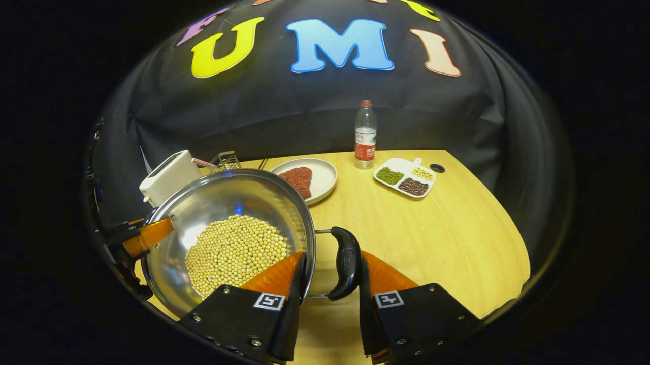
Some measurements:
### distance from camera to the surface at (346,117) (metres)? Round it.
0.49

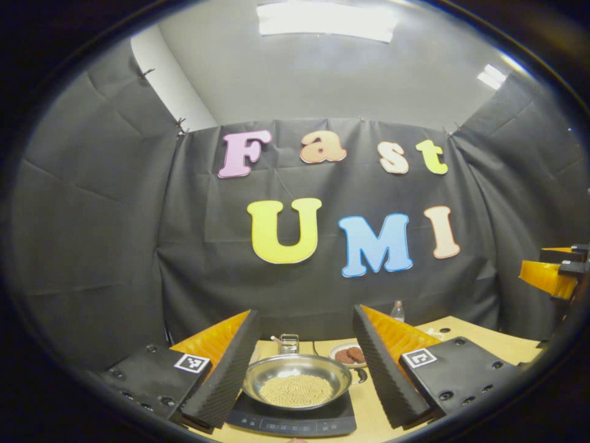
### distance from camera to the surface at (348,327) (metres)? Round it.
0.78

